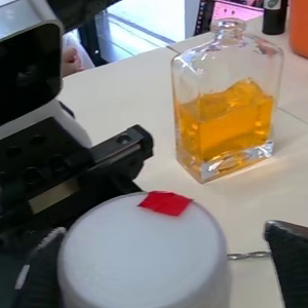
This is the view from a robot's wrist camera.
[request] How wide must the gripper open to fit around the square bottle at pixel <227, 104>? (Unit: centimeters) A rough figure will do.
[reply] about 10 cm
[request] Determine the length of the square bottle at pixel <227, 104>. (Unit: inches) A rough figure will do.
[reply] about 6 in
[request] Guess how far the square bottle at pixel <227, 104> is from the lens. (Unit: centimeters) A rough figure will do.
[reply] about 38 cm
